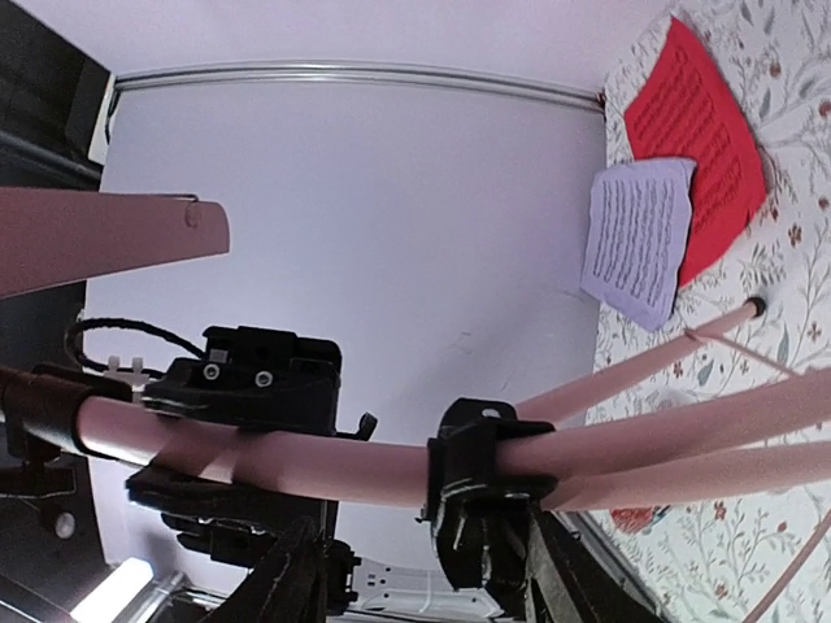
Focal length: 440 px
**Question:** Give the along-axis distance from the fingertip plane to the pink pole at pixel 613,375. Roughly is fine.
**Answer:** roughly 4 in

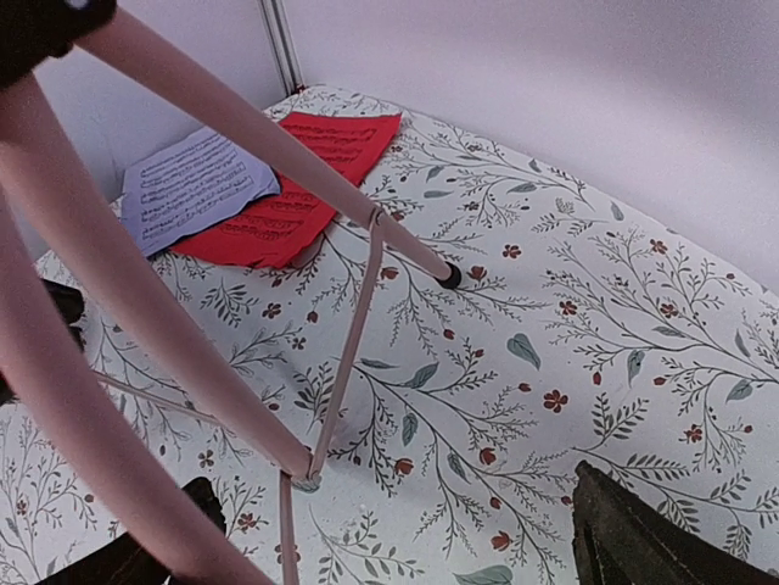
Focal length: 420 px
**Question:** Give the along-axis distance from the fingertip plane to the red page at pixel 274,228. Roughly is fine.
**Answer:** roughly 13 in

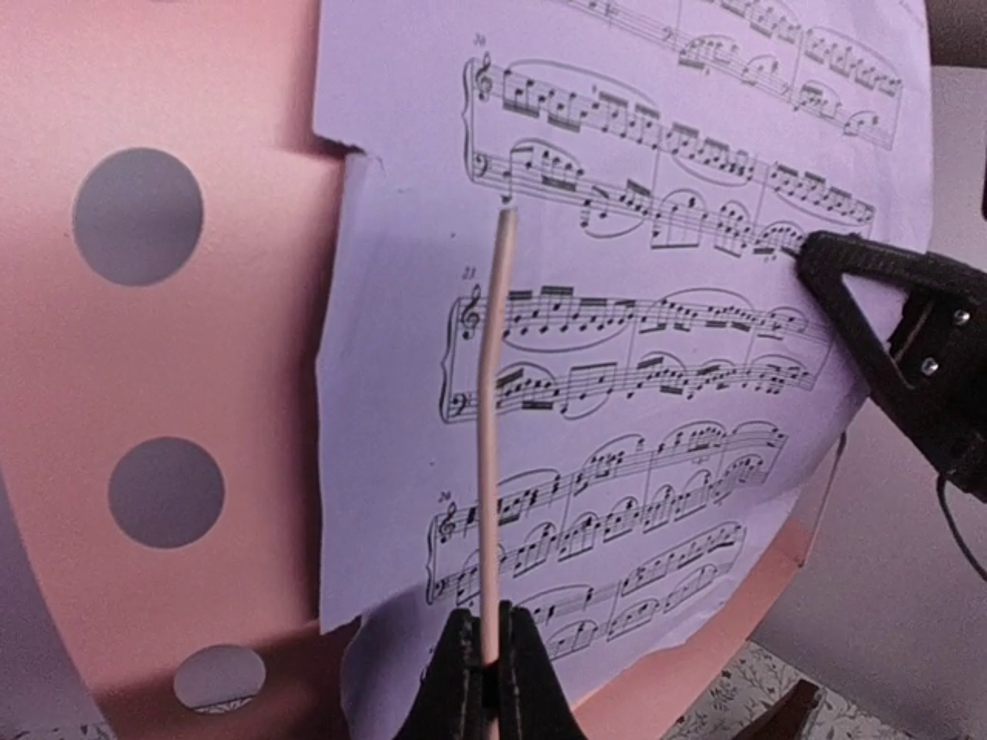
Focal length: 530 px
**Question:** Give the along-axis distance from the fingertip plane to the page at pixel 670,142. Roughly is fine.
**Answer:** roughly 3 in

